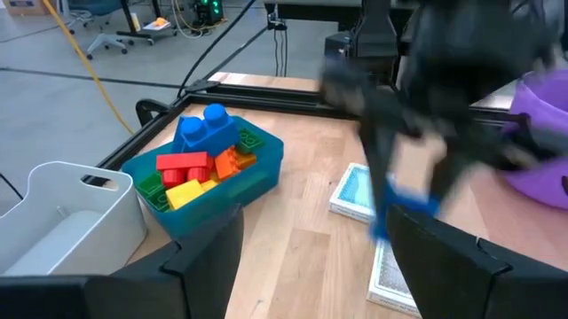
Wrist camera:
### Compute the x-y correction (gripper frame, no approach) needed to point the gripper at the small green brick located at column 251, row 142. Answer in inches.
2.4 left, 2.3 down

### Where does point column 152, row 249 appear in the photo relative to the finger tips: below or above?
Below

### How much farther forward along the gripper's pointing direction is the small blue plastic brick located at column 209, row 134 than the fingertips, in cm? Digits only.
25.5

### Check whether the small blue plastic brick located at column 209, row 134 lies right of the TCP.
No

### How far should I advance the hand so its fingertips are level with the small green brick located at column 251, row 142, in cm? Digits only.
30.4

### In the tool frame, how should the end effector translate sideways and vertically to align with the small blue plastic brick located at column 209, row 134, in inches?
4.2 left, 1.4 down

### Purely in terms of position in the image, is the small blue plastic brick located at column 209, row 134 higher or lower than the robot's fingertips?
Higher

